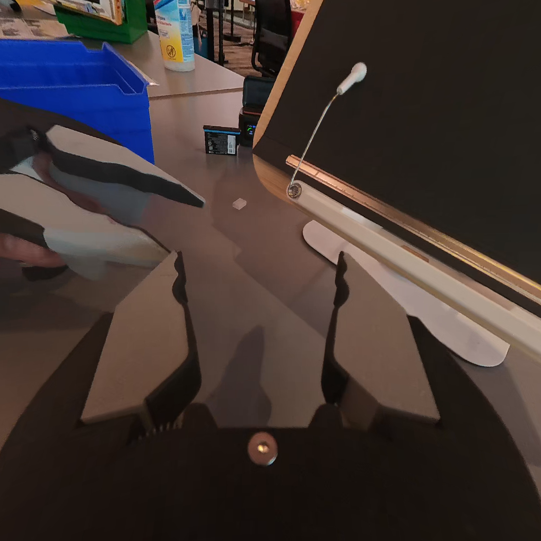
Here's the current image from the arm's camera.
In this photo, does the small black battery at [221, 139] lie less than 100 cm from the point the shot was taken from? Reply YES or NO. YES
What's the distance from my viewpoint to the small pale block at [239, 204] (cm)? about 32.6 cm
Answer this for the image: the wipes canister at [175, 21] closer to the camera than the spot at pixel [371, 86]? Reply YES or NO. NO
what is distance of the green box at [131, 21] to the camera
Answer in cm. about 79.7 cm
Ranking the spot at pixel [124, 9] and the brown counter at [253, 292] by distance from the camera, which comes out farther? the spot at pixel [124, 9]
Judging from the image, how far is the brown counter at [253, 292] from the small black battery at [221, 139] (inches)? about 11.0 in
